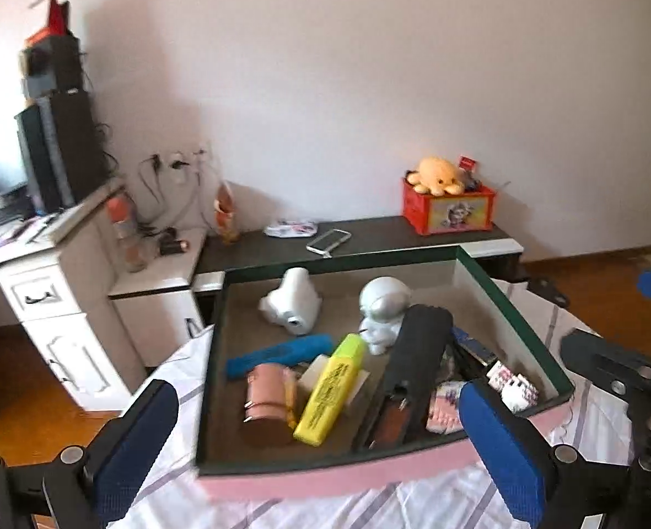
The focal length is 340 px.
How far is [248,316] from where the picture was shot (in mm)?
354

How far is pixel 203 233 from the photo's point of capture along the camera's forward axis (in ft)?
3.983

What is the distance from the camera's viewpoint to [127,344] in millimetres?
1003

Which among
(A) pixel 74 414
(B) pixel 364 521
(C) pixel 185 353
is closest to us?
(B) pixel 364 521

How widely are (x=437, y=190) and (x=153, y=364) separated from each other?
1.199 metres

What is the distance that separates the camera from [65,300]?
736 mm

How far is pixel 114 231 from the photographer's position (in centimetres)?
95.9

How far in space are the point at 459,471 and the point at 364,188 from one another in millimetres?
1173

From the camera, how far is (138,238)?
1000mm

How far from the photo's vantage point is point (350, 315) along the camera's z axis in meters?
0.364

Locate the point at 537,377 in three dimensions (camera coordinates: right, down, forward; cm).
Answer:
(17.8, 9.1, 23.3)

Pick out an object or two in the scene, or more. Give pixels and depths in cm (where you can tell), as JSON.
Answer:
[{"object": "box", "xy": [323, 479], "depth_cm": 18.2}, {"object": "pink cylinder", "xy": [265, 409], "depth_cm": 21.7}, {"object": "blue case", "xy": [280, 356]}]

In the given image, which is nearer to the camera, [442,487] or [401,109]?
[442,487]

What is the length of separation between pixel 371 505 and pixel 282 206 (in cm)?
116.8

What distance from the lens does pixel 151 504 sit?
18.0 centimetres

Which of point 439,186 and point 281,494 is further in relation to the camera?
point 439,186

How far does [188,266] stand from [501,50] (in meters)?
1.475

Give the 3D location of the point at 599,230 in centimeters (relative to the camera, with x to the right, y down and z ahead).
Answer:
(171.1, -23.9, 160.6)
